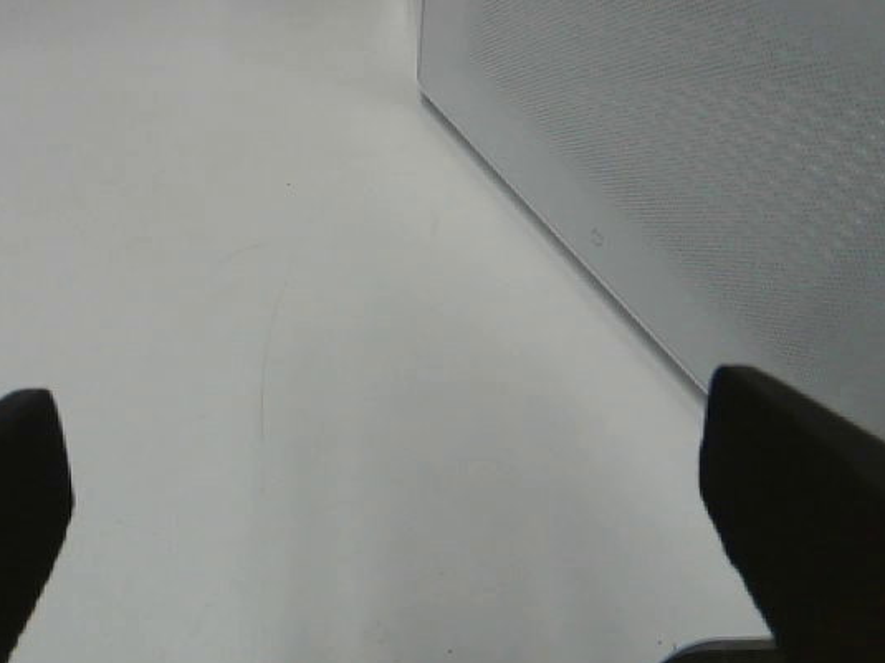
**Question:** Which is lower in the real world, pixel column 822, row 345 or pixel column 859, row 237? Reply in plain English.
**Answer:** It's pixel column 822, row 345.

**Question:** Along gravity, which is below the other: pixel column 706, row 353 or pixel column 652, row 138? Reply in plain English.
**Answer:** It's pixel column 706, row 353.

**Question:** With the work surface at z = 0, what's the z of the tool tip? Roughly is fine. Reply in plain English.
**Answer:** The drop is 24 cm.

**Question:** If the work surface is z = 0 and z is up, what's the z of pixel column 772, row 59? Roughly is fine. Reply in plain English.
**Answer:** Its height is 18 cm.

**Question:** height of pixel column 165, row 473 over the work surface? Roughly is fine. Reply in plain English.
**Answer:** It's 0 cm up.

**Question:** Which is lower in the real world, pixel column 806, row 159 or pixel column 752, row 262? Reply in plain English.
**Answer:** Pixel column 752, row 262 is lower.

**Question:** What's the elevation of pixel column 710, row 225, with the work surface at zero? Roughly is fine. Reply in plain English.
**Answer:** It's 10 cm up.

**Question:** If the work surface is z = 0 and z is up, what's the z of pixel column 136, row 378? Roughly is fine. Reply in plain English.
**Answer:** It's 0 cm up.

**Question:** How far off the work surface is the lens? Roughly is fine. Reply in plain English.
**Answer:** The camera is at 36 cm.

